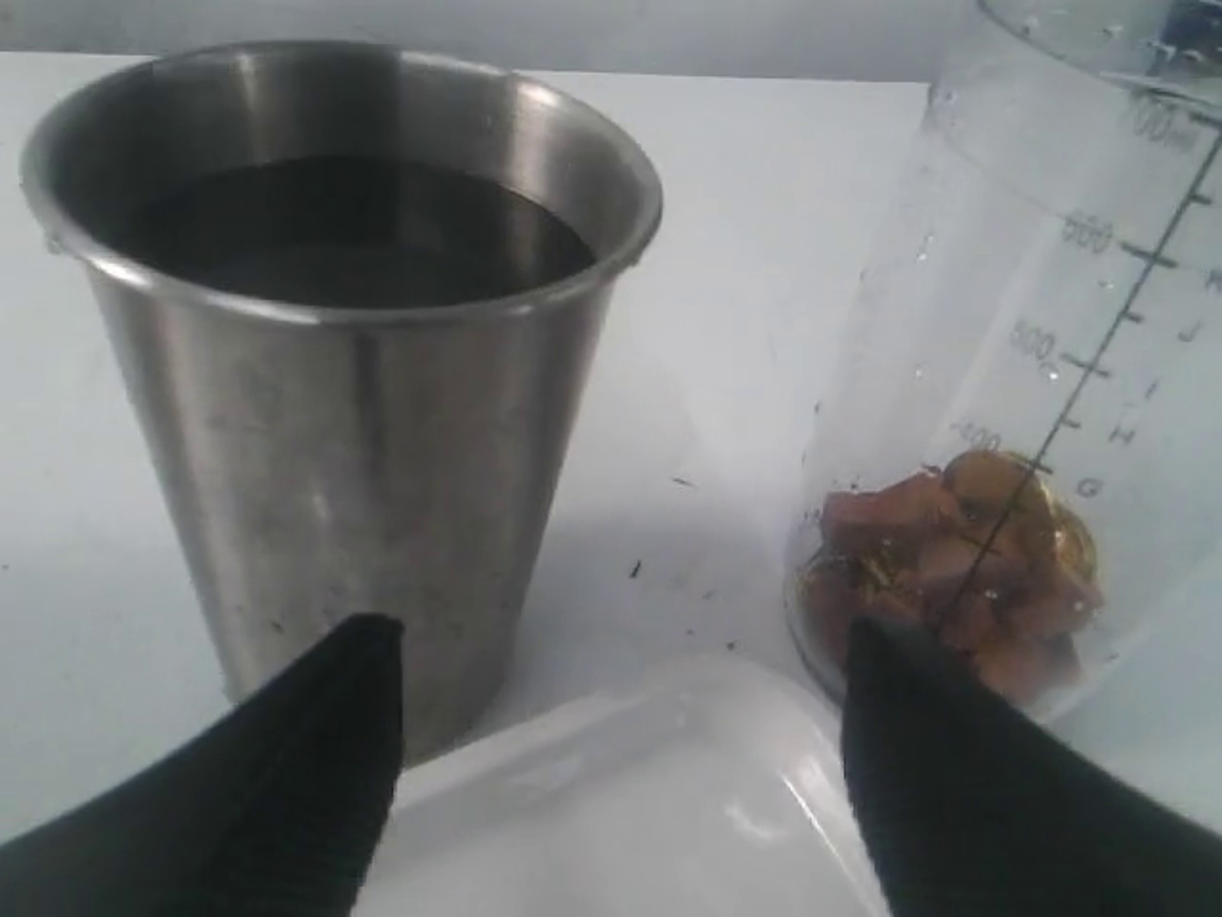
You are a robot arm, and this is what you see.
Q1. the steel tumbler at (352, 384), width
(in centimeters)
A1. 7.4

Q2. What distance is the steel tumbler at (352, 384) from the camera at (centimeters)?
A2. 11.9

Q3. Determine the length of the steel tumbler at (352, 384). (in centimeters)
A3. 10.4

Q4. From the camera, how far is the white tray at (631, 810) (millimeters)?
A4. 194

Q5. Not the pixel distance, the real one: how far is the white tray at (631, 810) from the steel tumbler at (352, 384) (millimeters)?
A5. 119

